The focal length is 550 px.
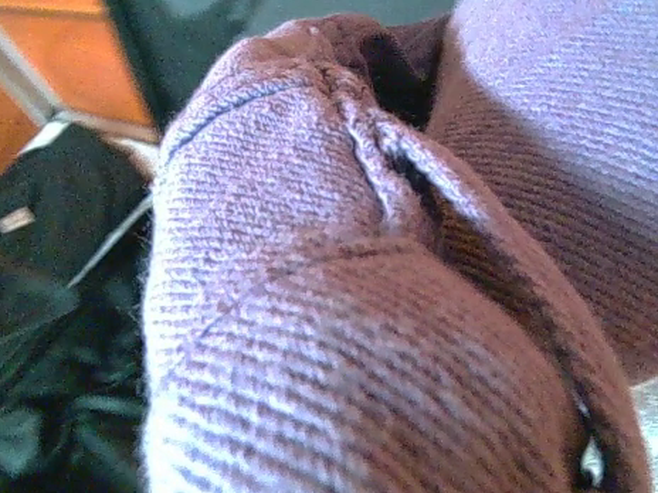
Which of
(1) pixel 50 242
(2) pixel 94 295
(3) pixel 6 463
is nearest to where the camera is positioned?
(3) pixel 6 463

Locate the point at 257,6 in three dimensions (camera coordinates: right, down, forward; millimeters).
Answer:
(-53, -179, 405)

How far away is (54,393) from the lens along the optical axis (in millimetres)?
524

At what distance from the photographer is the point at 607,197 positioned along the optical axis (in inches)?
3.90

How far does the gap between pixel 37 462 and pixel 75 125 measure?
1.623ft

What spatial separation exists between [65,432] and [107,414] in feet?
0.123

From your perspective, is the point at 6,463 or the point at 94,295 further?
the point at 94,295

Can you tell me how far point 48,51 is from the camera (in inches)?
31.20

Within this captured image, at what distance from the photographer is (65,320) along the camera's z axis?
54.0 centimetres

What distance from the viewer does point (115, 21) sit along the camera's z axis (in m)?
0.472

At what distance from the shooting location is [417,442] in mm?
61

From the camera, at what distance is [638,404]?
44.3 centimetres

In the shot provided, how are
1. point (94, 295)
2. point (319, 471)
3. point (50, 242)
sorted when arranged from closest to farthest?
point (319, 471) < point (94, 295) < point (50, 242)

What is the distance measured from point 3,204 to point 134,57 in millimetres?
401

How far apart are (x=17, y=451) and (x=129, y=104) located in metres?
0.496

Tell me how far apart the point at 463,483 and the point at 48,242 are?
29.28 inches

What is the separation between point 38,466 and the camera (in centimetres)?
50.4

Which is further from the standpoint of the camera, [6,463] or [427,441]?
[6,463]

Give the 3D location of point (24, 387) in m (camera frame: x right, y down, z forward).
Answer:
(-0.275, 0.127, 0.510)

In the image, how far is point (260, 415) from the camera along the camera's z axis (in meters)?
0.064

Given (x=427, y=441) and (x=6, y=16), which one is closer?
(x=427, y=441)

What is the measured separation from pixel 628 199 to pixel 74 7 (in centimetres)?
73.3

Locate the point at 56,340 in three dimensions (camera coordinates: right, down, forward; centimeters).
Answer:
(-25.8, 8.9, 53.3)
